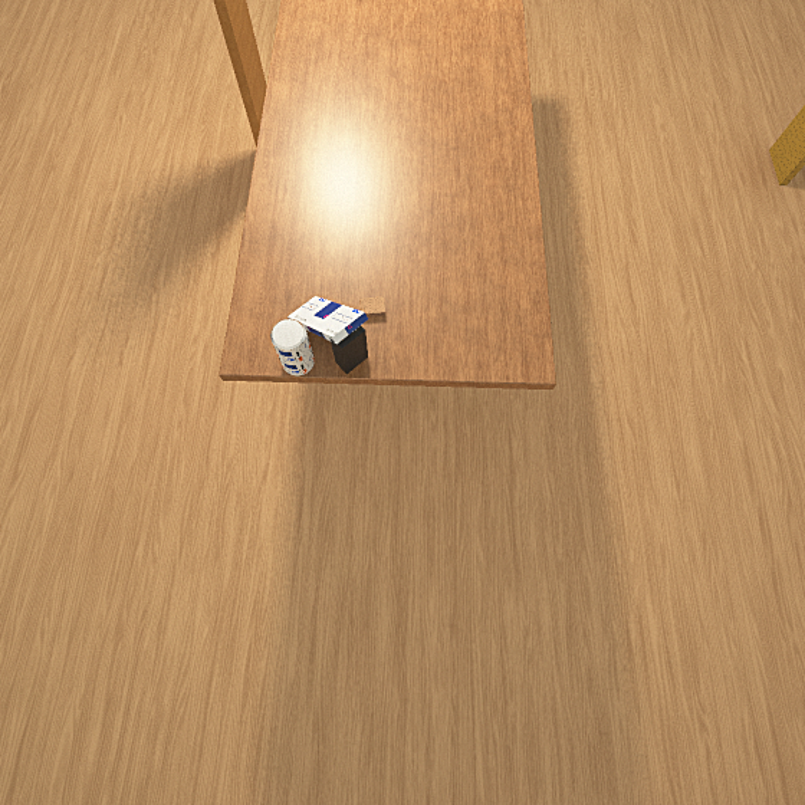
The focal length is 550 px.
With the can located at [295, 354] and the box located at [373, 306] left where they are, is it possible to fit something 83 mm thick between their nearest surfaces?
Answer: Yes
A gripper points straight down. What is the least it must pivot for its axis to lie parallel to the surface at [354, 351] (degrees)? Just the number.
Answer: 0
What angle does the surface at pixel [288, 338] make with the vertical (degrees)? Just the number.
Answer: 89
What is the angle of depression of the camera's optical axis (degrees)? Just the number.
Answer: 68
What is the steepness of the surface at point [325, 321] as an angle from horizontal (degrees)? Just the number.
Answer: 40
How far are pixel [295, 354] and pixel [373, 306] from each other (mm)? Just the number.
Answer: 224
